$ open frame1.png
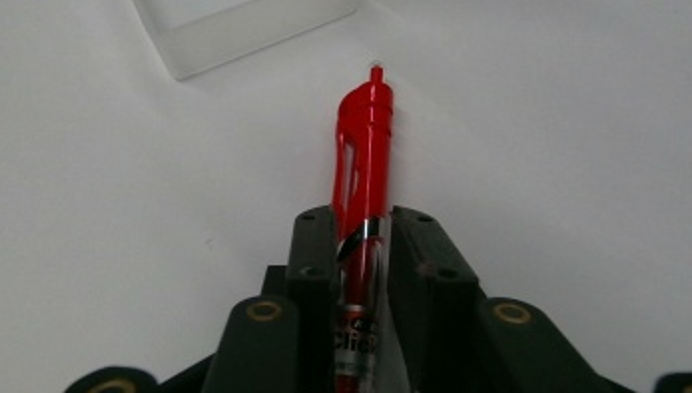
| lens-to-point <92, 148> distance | 0.132 metres |
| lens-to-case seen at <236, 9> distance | 0.135 metres |
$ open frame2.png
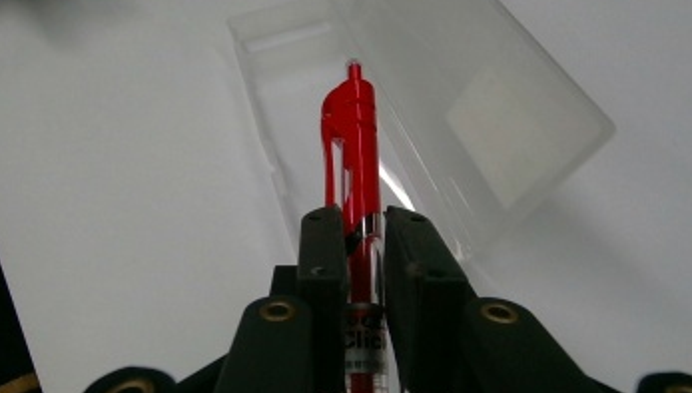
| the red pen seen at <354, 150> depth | 0.102 metres |
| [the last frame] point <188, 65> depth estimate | 0.295 metres |
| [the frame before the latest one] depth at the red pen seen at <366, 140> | 0.104 metres |
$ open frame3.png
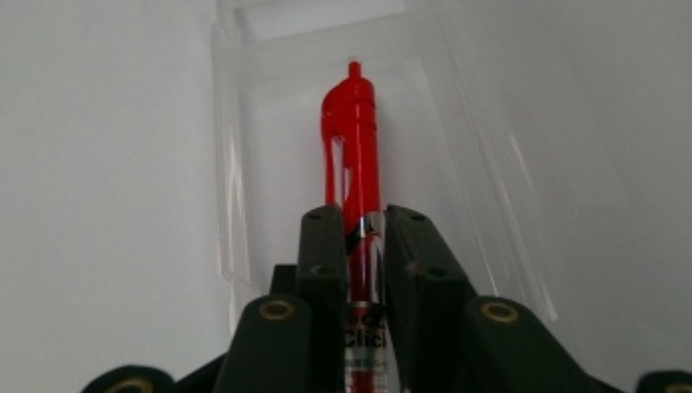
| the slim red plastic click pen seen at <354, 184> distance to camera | 0.098 metres |
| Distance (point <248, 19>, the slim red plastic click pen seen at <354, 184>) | 0.109 metres |
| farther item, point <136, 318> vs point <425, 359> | Point <136, 318> |
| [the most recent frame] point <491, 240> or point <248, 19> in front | Point <491, 240> |
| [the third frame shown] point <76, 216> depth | 0.141 metres |
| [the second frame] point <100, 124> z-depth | 0.268 metres |
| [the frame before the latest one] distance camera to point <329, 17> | 0.315 metres |
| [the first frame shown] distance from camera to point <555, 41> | 0.155 metres |
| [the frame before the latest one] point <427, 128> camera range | 0.237 metres |
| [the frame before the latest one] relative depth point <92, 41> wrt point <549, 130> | 0.158 metres |
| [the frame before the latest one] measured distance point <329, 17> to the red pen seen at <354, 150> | 0.244 metres |
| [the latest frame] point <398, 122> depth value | 0.147 metres |
